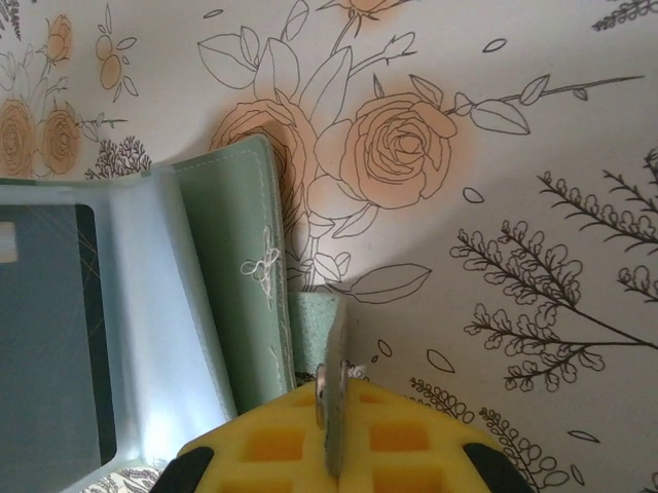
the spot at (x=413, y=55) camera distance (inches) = 3.4
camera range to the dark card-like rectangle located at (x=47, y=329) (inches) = 4.5
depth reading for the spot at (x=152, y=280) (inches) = 4.7
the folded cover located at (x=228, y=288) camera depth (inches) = 4.5
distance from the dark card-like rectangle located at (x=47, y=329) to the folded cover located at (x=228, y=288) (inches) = 2.1
